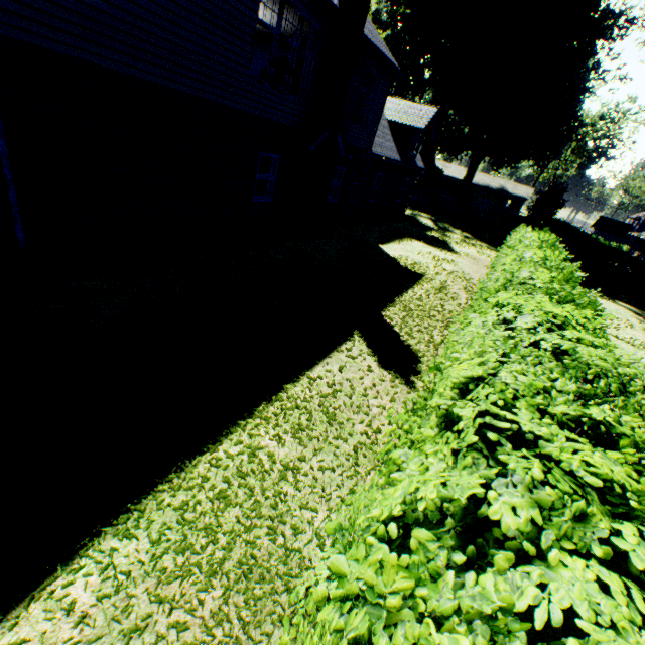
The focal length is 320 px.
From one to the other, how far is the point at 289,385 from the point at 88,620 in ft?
11.3

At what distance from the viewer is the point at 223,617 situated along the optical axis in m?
2.79

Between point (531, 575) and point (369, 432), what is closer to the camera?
point (531, 575)

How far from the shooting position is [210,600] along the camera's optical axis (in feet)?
9.51

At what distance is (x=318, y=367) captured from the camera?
20.3 feet

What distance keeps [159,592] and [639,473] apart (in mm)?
4215

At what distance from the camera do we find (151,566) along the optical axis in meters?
2.99

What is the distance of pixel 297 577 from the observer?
10.5 ft

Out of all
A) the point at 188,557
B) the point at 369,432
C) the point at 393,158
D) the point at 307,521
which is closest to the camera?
the point at 188,557

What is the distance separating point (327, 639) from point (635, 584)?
177 cm

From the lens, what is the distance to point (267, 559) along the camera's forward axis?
329 cm

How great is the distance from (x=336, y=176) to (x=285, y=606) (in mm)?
15755

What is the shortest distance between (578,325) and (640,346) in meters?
11.6

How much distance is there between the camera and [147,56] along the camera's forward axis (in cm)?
671

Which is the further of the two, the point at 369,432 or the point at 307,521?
the point at 369,432

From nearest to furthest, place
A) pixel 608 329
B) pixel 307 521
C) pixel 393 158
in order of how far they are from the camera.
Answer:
pixel 307 521 → pixel 608 329 → pixel 393 158

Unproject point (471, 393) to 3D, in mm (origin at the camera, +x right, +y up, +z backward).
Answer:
(1316, -629, -2855)

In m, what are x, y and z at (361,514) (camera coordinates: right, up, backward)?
(0.24, -1.20, -2.01)

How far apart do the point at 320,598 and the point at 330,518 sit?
248 cm

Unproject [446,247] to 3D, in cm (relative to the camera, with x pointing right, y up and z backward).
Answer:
(750, 453, -1944)

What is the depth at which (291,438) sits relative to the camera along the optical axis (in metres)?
4.64

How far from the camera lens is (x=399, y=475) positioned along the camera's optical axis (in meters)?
2.18

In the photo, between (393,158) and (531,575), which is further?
(393,158)
